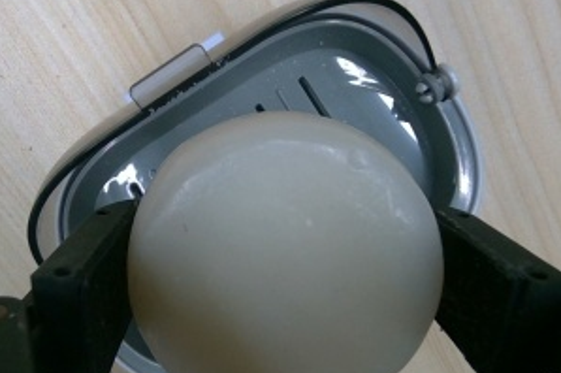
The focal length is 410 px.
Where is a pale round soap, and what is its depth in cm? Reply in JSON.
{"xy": [287, 257], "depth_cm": 7.5}
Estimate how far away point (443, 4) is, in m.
0.155
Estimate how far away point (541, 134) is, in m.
0.172
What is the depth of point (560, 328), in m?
0.067
